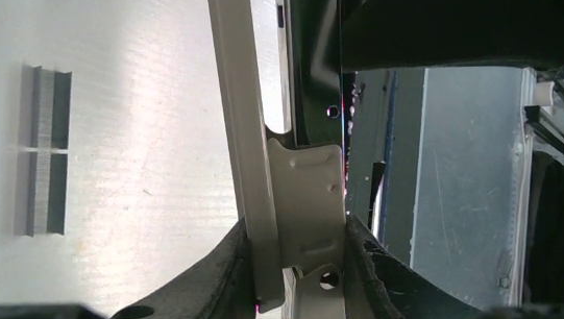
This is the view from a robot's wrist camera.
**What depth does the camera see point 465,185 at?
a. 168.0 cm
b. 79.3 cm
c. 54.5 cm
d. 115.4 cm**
c.

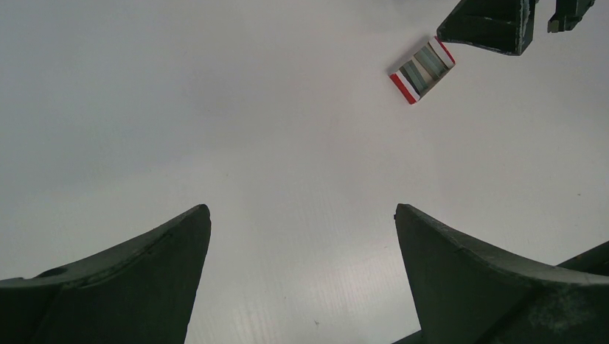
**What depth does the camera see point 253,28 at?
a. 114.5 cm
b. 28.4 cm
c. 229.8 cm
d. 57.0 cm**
b.

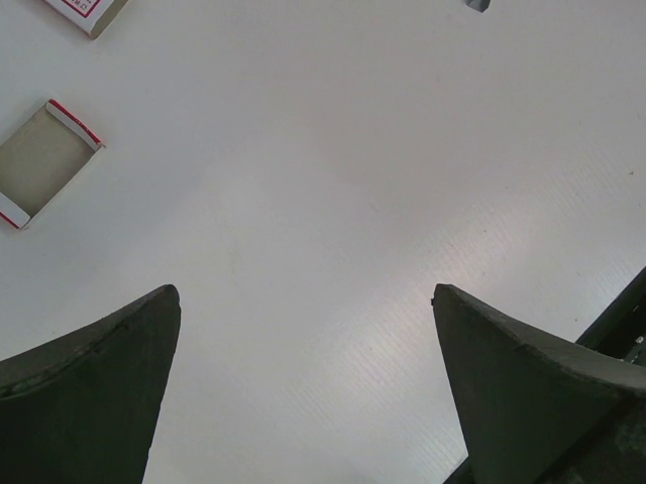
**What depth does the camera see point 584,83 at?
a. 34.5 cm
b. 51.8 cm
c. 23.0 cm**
a.

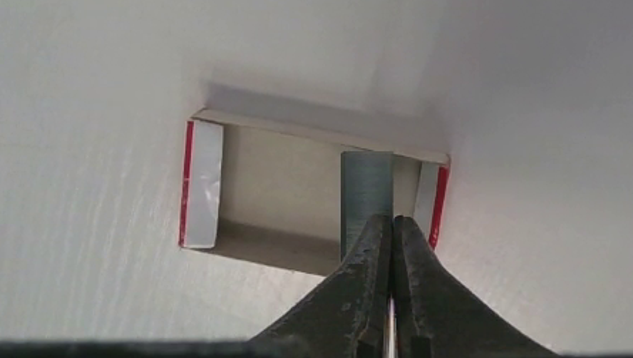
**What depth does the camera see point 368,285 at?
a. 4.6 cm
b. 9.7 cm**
b.

